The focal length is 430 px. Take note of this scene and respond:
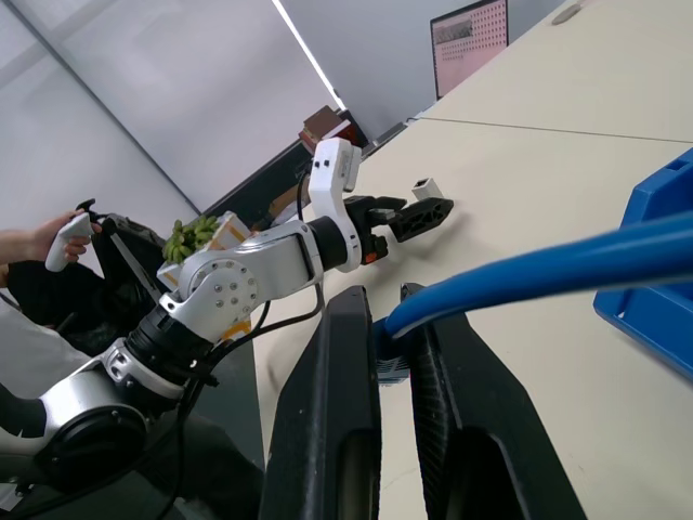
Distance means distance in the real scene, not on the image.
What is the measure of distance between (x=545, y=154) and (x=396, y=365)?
1.230 feet

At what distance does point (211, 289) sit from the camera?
32.3 centimetres

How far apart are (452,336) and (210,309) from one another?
0.924 ft

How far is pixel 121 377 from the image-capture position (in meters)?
0.321

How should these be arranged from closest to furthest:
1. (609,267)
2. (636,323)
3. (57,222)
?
(609,267), (636,323), (57,222)

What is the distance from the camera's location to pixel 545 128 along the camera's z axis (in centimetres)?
42.7

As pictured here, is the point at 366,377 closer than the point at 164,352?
Yes

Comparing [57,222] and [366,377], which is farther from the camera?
[57,222]

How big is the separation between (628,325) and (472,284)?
175mm

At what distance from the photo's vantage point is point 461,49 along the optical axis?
931mm

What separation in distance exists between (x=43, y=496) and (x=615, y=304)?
1.256 ft

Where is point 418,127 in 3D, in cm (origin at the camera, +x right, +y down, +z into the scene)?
(12.2, -21.3, 66.9)

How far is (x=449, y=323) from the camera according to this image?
76 millimetres

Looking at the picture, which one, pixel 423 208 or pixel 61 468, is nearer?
pixel 61 468

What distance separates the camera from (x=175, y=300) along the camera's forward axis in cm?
33.5

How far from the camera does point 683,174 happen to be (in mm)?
179

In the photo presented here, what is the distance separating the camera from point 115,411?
0.304 metres

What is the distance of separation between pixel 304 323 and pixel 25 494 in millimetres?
245

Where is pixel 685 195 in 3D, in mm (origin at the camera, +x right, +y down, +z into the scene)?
(149, -29, 183)

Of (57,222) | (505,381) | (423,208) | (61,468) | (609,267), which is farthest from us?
(57,222)

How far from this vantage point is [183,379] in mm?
339

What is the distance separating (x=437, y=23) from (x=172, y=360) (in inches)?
38.98

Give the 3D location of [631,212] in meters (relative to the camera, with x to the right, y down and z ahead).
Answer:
(0.130, -0.023, 0.189)
